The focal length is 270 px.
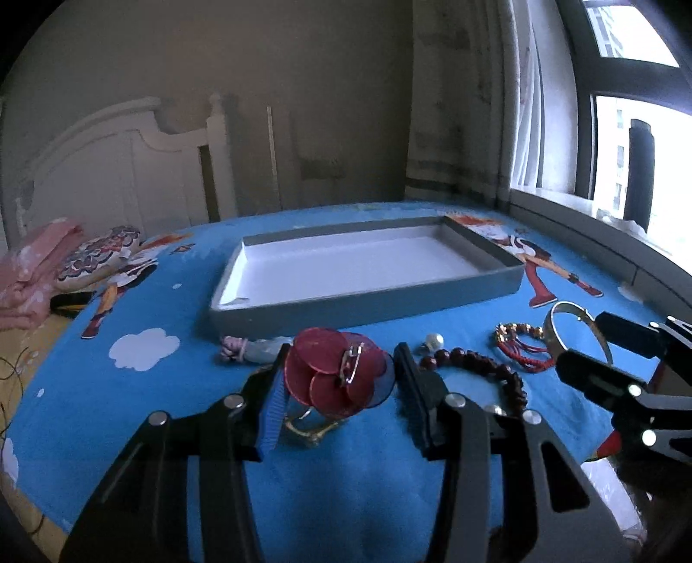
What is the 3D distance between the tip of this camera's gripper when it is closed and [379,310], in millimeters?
86

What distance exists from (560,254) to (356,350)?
421 millimetres

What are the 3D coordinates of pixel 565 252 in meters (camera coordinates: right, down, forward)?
(0.378, -0.055, 0.340)

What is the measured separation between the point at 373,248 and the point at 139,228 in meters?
1.075

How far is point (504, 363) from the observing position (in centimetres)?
16.4

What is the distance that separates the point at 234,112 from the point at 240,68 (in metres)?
0.192

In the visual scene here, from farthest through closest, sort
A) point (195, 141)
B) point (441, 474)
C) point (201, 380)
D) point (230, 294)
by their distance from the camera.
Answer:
1. point (195, 141)
2. point (230, 294)
3. point (201, 380)
4. point (441, 474)

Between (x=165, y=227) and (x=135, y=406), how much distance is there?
102.5 cm

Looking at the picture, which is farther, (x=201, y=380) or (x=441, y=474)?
(x=201, y=380)

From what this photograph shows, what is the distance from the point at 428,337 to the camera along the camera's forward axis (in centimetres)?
18.4

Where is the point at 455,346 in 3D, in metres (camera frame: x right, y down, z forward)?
(0.083, 0.046, 0.186)

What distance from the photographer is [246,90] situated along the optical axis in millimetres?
760

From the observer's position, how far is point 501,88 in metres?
0.409

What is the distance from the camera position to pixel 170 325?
22.1cm

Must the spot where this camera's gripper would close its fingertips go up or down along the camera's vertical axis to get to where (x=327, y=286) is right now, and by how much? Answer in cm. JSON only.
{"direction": "up", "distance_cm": 3.3}

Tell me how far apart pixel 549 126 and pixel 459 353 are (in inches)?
31.55

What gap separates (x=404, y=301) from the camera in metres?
0.211

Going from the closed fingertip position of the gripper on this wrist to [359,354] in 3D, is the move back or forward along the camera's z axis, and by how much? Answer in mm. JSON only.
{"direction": "back", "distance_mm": 20}

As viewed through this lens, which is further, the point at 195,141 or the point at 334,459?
the point at 195,141

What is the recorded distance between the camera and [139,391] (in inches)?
5.78

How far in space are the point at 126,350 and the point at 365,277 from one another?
0.259 metres

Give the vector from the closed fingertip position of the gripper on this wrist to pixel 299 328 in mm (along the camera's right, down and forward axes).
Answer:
(-35, -1, 72)

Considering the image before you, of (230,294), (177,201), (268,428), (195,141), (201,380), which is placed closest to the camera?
(268,428)

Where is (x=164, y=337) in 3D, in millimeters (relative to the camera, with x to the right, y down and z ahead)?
(-169, 49, 205)

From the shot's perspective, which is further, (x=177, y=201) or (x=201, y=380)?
(x=177, y=201)

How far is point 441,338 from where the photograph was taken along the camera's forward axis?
181 millimetres

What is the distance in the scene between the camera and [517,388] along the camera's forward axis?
0.133 metres
